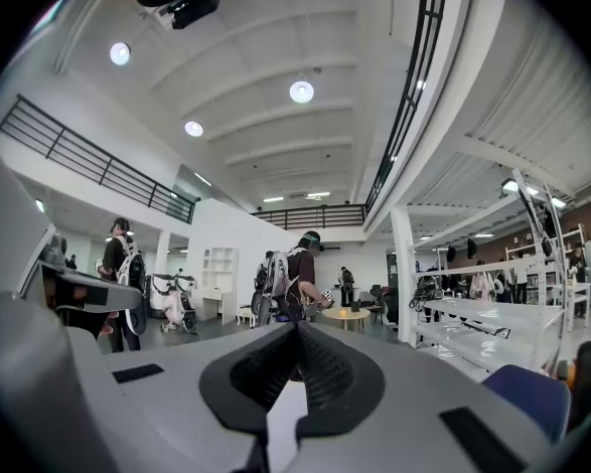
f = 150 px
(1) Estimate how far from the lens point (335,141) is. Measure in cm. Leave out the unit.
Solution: 509.0
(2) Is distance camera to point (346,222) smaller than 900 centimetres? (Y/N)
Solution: Y
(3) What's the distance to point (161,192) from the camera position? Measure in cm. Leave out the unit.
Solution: 370.8
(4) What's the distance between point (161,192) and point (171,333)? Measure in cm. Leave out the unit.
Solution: 392.6
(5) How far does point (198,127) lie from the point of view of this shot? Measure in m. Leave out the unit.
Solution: 3.494
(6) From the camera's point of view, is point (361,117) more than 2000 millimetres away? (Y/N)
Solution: Y
